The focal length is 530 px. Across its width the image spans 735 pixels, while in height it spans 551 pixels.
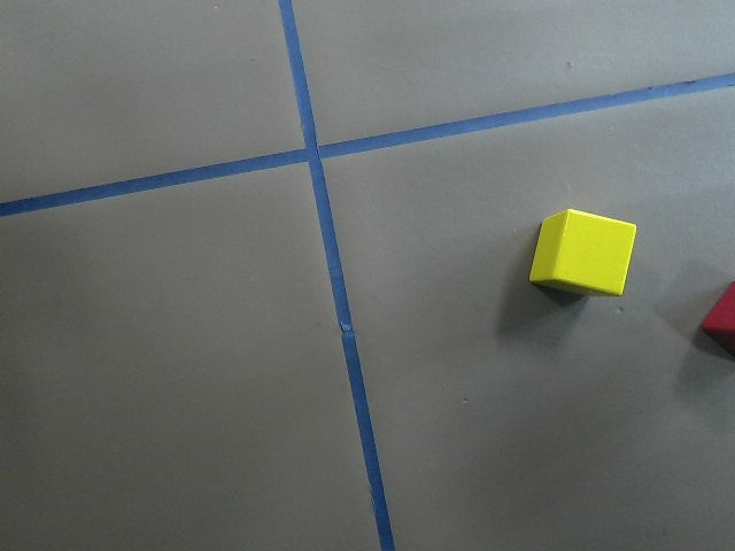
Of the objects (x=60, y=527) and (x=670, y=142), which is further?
(x=670, y=142)

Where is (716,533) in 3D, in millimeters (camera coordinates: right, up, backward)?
(262, -192, -398)

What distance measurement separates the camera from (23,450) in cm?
38.5

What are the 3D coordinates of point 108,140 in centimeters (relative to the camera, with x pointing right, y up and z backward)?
(-19.2, 10.2, -39.5)

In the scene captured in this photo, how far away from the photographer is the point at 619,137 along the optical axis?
16.06 inches

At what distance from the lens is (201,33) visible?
0.401m

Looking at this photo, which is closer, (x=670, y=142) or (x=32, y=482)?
(x=32, y=482)

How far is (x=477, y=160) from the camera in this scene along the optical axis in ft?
1.324

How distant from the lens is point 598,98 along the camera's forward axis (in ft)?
1.341

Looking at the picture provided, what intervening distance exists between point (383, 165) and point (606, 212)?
0.174 metres

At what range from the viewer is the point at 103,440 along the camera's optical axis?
0.387 m

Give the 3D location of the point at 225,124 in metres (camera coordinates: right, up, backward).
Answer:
(-0.106, 0.115, -0.399)

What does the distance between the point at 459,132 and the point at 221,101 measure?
181 millimetres

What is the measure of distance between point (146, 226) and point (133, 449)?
0.163 metres

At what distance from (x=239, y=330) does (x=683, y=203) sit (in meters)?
0.349

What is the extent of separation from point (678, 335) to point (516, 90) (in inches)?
8.78

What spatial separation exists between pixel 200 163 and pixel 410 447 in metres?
0.261

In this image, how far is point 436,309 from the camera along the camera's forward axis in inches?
15.68

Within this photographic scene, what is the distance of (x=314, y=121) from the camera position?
40.1cm

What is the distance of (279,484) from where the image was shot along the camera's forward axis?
38.9cm
